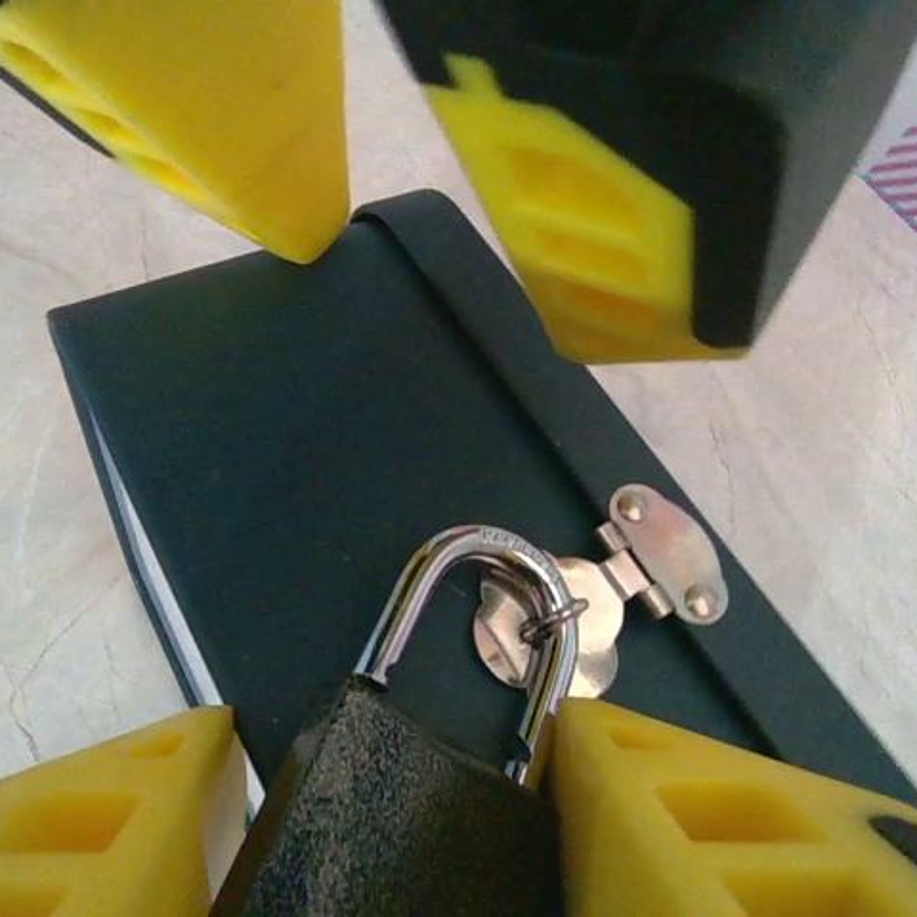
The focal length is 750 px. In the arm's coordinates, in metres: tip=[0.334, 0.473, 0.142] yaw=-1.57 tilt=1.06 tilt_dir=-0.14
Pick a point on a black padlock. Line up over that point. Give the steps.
Black padlock: pixel (392, 826)
Where the gripper would land: (394, 744)
Gap right in the picture ≈ -0.004 m
Gap up in the picture ≈ -0.011 m
Picture right, in the arm's axes = (cos(yaw), sin(yaw)) = (cos(-1.57), sin(-1.57)) = (0.001, -1.000)
Picture up, in the arm's axes = (-sin(yaw), cos(yaw)) = (1.000, 0.001)
Move = gap right × picture right + gap up × picture up = -0.004 × (0.001, -1.000) + (-0.011) × (1.000, 0.001) = (-0.011, 0.004) m
Target = tip + move = (0.334, 0.473) + (-0.011, 0.004) = (0.323, 0.477) m
Distance to move = √((-0.011)² + 0.004²) = 0.012 m
Lined up before the move (within 0.02 m)? 0.012 < 0.02, so yes
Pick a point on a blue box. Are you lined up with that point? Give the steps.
Blue box: pixel (279, 421)
Where the gripper would land: (394, 744)
Gap right in the picture ≈ -0.017 m
Gap up in the picture ≈ 0.046 m
Picture right, in the arm's axes = (cos(yaw), sin(yaw)) = (cos(-1.57), sin(-1.57)) = (0.001, -1.000)
Picture up, in the arm's axes = (-sin(yaw), cos(yaw)) = (1.000, 0.001)
Move = gap right × picture right + gap up × picture up = -0.017 × (0.001, -1.000) + 0.046 × (1.000, 0.001) = (0.046, 0.017) m
Target = tip + move = (0.334, 0.473) + (0.046, 0.017) = (0.380, 0.490) m
Distance to move = √(0.046² + 0.017²) = 0.049 m
Lined up (within 0.02 m)? 0.049 ≥ 0.02, so no
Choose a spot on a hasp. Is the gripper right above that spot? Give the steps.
Hasp: pixel (663, 551)
Where the gripper would land: (394, 744)
Gap right in the picture ≈ 0.040 m
Gap up in the picture ≈ 0.028 m
Picture right, in the arm's axes = (cos(yaw), sin(yaw)) = (cos(-1.57), sin(-1.57)) = (0.001, -1.000)
Picture up, in the arm's axes = (-sin(yaw), cos(yaw)) = (1.000, 0.001)
Move = gap right × picture right + gap up × picture up = 0.040 × (0.001, -1.000) + 0.028 × (1.000, 0.001) = (0.028, -0.040) m
Target = tip + move = (0.334, 0.473) + (0.028, -0.040) = (0.362, 0.433) m
Distance to move = √(0.028² + (-0.040)²) = 0.049 m
Lined up (within 0.02 m)? 0.049 ≥ 0.02, so no
